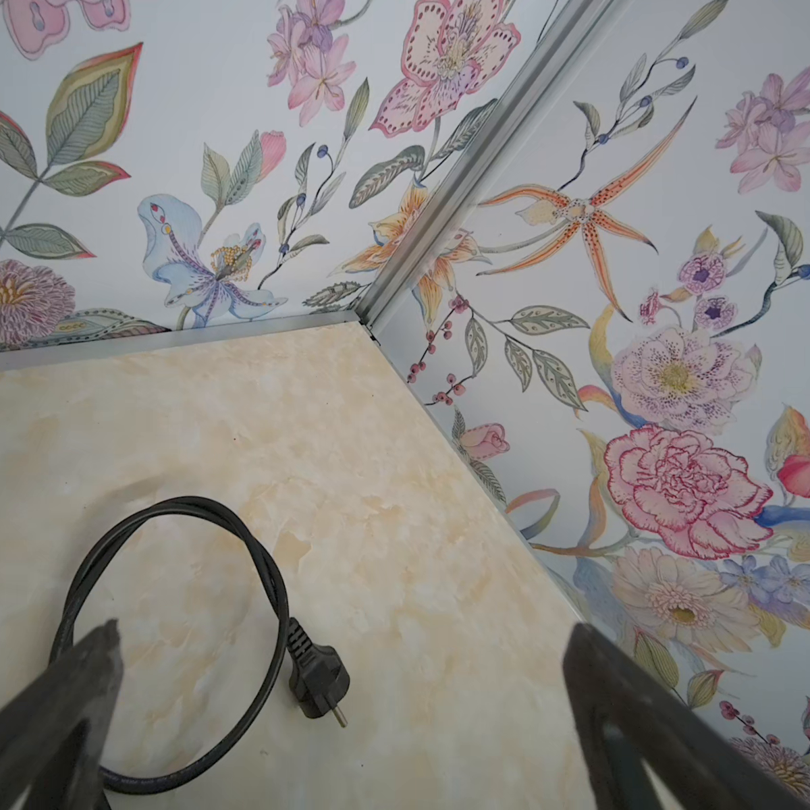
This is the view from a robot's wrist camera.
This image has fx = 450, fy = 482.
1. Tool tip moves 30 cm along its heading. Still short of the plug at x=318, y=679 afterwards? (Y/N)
N
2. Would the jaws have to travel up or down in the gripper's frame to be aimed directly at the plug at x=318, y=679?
down
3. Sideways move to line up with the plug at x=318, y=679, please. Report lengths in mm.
left: 18 mm
